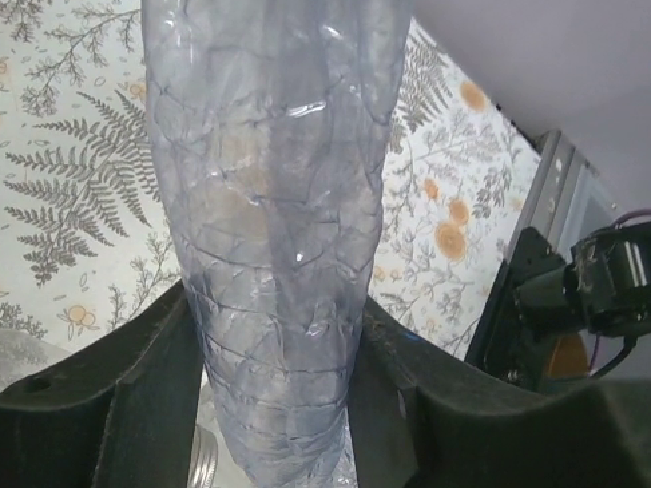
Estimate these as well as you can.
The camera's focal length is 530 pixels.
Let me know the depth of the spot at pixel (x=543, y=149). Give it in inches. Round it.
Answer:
Approximately 28 in.
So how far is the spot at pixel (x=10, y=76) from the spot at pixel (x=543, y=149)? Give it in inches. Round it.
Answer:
Approximately 24 in.
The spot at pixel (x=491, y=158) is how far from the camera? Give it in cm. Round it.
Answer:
Approximately 62 cm.
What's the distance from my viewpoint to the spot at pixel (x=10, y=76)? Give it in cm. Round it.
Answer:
Approximately 33 cm.
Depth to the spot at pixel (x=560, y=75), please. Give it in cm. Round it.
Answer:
Approximately 67 cm.
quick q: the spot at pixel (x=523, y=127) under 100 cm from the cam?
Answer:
Yes.
